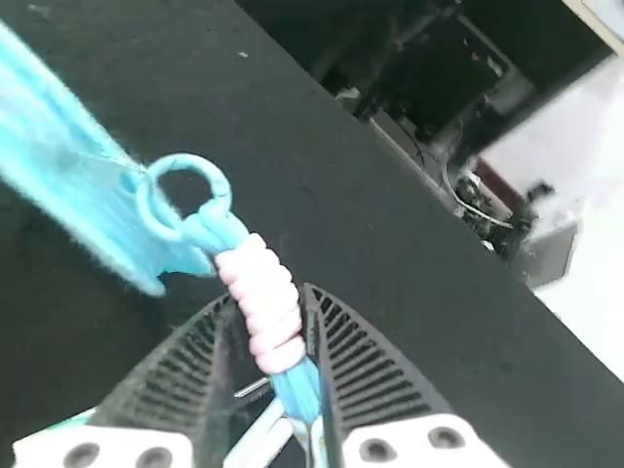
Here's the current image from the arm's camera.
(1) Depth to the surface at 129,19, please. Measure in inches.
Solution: 16.6 in
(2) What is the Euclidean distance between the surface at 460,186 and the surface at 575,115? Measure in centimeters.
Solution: 39.0 cm
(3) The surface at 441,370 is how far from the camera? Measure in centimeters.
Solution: 39.4 cm
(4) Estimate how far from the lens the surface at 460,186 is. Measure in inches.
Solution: 60.1 in
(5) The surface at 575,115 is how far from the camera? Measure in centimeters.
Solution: 132.7 cm
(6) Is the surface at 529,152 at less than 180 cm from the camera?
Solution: yes
